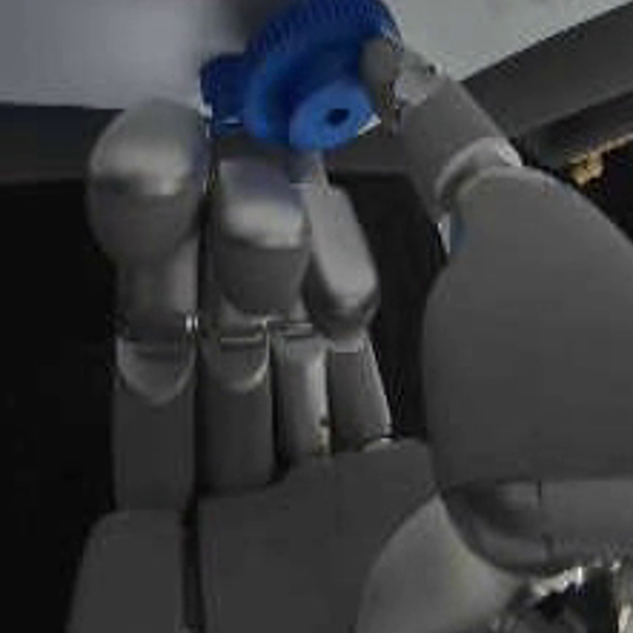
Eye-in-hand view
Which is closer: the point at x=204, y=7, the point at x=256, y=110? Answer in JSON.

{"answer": "point at x=204, y=7"}

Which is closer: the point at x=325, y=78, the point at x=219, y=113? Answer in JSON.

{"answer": "point at x=325, y=78"}

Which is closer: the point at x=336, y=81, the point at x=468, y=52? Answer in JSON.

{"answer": "point at x=336, y=81"}

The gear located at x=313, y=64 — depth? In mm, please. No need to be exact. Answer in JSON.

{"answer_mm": 114}

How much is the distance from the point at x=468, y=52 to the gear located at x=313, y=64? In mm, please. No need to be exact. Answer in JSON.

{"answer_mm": 123}

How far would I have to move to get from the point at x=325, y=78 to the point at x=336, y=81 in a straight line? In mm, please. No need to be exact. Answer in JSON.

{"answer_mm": 4}

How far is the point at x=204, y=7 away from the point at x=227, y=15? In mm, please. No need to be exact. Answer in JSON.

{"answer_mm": 10}

